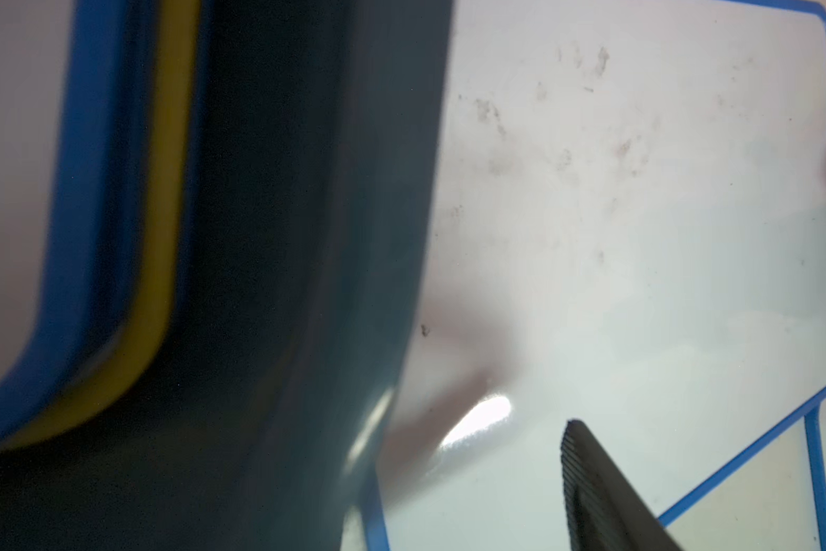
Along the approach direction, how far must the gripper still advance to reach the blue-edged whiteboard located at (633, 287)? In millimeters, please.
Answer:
63
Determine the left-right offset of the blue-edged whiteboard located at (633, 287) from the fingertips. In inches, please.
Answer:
right by 3.2
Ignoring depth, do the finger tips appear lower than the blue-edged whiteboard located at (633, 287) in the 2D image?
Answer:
yes
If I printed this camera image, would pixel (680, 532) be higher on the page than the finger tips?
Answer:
no
